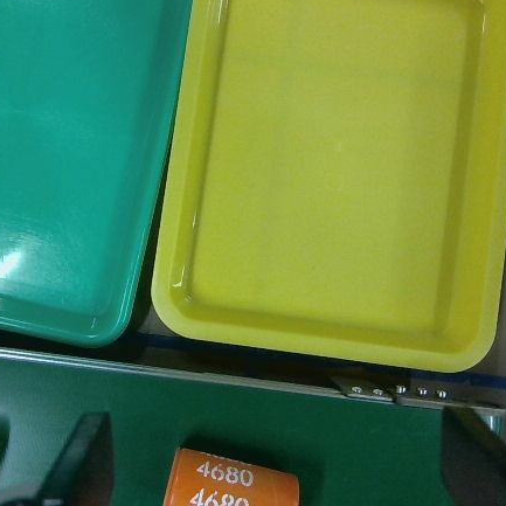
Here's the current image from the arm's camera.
1. After going 3 inches forward, am I still short of the orange cylinder at pixel (x=205, y=479)?
yep
2. The orange cylinder at pixel (x=205, y=479), relative to the gripper: left side or right side? Reply in plain English.
The orange cylinder at pixel (x=205, y=479) is positioned to the gripper's left.
